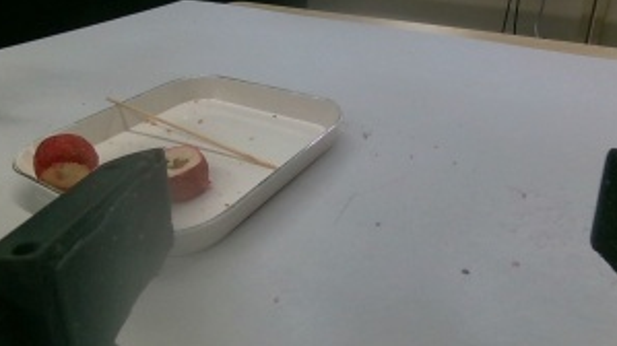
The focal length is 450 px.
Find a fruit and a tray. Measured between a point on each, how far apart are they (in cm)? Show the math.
Fruit: at (65, 155), depth ≈ 23.1 cm
Tray: at (269, 120), depth ≈ 30.9 cm
Difference in the image plane ≈ 9.6 cm
Depth difference = 30.9 − 23.1 = 7.8 cm
Total distance = √(difference in the image plane² + depth difference²) = √(9.6² + 7.8²) = 12.4 cm
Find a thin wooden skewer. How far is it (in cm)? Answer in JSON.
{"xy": [145, 114], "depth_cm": 31.7}
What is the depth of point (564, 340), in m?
0.156
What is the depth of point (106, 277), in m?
0.066
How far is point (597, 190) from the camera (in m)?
0.229
